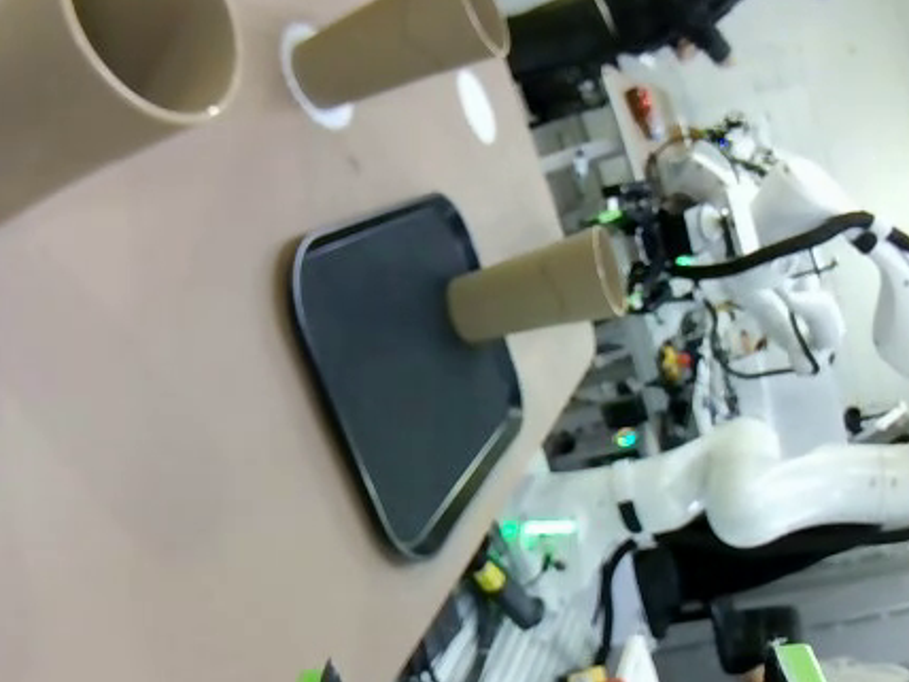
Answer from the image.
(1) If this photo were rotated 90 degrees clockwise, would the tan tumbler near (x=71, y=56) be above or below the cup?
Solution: above
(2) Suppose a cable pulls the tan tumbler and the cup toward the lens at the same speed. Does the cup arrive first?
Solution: no
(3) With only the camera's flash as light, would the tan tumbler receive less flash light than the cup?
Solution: no
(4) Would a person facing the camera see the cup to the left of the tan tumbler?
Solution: yes
